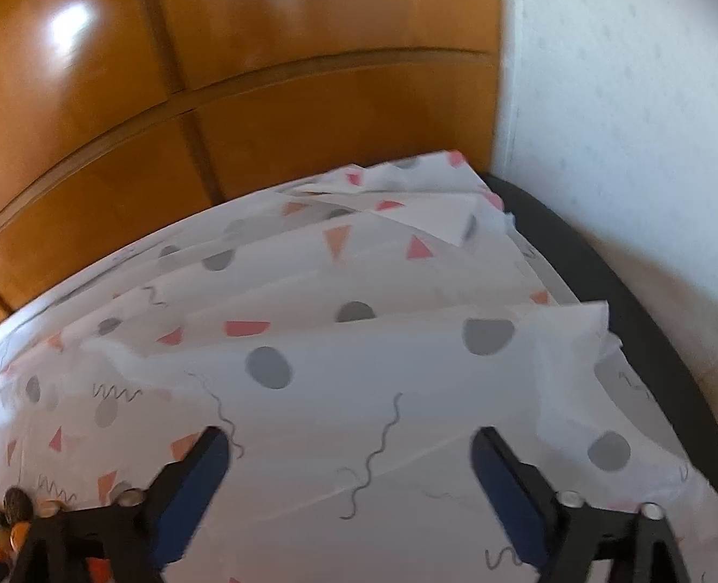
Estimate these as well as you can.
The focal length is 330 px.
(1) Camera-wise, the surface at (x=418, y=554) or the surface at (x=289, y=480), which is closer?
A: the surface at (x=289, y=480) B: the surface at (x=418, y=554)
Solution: B: the surface at (x=418, y=554)
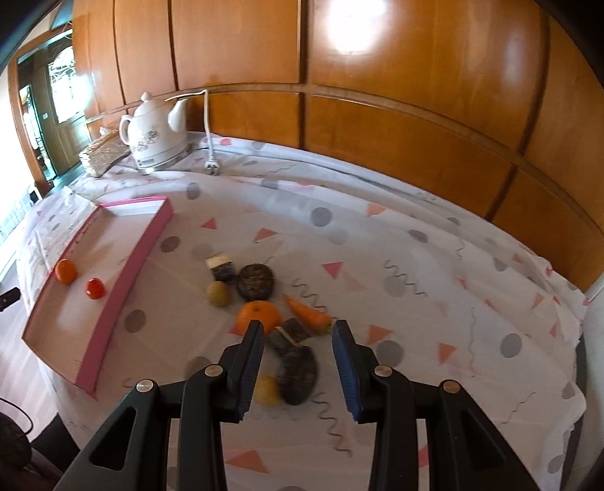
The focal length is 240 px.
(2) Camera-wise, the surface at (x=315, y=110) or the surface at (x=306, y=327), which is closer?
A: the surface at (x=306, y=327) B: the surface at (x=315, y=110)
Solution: A: the surface at (x=306, y=327)
